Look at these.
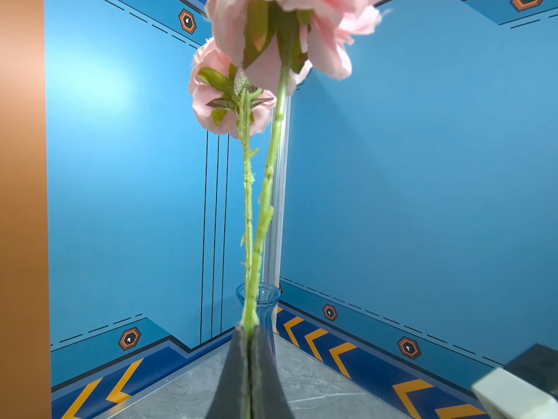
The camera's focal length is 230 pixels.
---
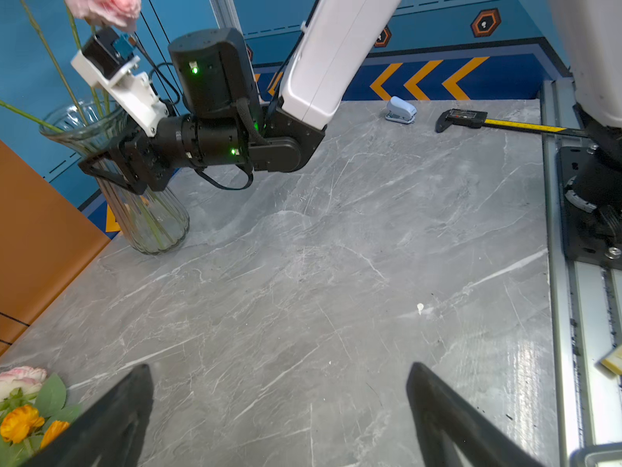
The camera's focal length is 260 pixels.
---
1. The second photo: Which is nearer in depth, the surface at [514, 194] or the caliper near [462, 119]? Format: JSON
{"answer": "surface at [514, 194]"}
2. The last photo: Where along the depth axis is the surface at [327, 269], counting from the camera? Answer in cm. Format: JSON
{"answer_cm": 39.6}
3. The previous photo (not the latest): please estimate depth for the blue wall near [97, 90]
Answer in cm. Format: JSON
{"answer_cm": 39.4}
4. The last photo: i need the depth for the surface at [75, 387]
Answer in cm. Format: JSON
{"answer_cm": 34.3}
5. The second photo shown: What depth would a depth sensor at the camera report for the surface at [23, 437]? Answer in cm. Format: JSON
{"answer_cm": 26.7}
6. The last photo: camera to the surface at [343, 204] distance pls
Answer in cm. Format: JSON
{"answer_cm": 47.1}
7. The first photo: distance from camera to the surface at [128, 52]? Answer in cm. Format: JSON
{"answer_cm": 42.7}
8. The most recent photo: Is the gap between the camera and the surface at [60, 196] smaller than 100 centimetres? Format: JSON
{"answer": true}
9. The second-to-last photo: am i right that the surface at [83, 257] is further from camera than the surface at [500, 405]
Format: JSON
{"answer": true}
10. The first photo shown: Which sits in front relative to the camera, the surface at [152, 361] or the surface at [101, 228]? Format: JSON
{"answer": "surface at [101, 228]"}
